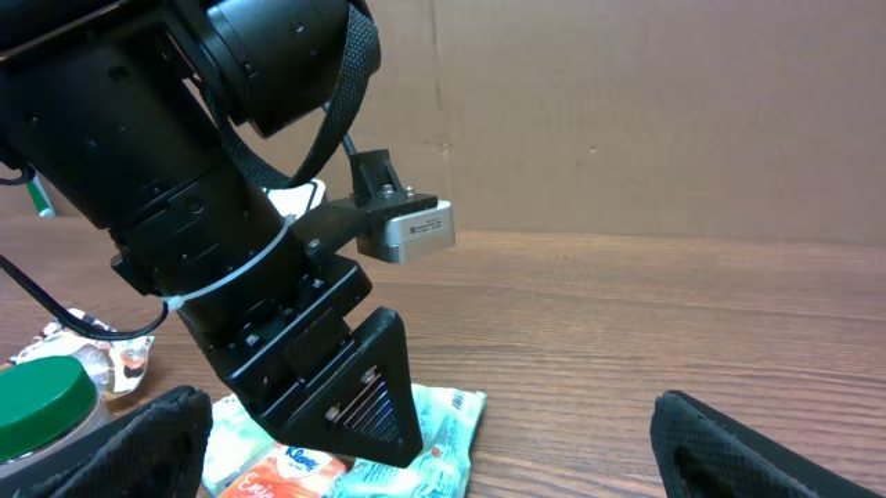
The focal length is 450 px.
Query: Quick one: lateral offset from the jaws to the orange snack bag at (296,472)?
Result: Left 0.086m
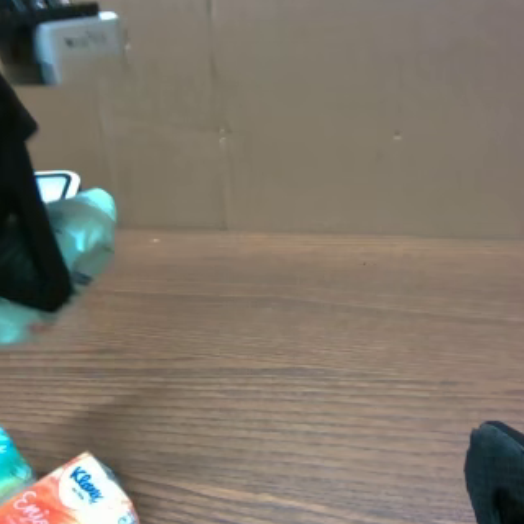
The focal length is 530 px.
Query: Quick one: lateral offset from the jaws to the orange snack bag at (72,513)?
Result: Left 0.074m
